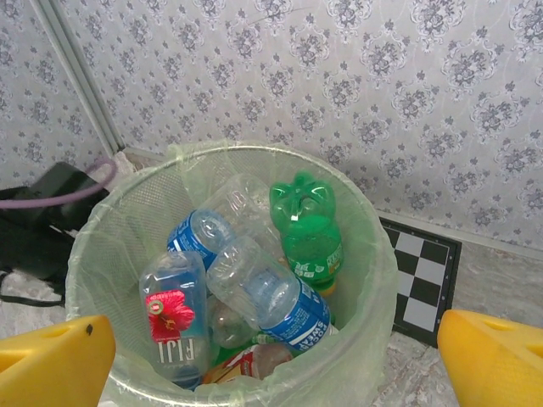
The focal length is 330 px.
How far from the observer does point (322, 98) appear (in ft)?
1.892

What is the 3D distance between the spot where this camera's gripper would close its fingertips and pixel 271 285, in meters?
0.227

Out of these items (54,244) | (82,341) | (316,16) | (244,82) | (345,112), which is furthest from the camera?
(244,82)

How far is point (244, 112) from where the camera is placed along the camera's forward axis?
2.187 ft

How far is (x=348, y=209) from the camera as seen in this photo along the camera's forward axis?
323 mm

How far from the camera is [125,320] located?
0.295 metres

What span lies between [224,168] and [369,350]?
243 mm

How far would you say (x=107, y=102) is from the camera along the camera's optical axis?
81.9 centimetres

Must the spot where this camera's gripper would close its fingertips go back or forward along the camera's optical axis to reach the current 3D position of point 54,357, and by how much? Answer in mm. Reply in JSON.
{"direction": "back", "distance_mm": 23}

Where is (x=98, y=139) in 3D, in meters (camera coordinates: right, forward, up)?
(-0.459, 0.869, 0.170)

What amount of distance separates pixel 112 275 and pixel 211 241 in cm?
9.7

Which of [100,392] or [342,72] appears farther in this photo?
[342,72]

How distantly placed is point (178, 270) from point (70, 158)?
0.678 metres

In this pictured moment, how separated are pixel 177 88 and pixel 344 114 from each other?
35.7 centimetres

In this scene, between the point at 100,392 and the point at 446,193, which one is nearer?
the point at 100,392

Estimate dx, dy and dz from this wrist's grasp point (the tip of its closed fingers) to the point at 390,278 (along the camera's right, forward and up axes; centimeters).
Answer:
(8.5, 14.8, -1.9)

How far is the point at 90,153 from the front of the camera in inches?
33.83

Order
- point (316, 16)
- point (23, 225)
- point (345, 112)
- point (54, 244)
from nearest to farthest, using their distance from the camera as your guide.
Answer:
point (23, 225) < point (54, 244) < point (316, 16) < point (345, 112)

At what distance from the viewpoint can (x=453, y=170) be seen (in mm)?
567

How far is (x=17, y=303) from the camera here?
568 millimetres

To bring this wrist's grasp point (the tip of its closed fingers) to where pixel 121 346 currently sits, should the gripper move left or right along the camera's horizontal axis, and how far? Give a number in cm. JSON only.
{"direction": "left", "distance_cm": 11.5}

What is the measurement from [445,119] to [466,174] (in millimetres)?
112

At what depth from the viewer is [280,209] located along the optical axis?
0.295 m

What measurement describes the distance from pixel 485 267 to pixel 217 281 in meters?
0.495

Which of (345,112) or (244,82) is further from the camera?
(244,82)

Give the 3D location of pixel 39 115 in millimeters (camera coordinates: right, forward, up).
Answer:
(-509, 715, 192)

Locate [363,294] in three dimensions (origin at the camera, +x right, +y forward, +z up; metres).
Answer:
(0.065, 0.237, -0.065)
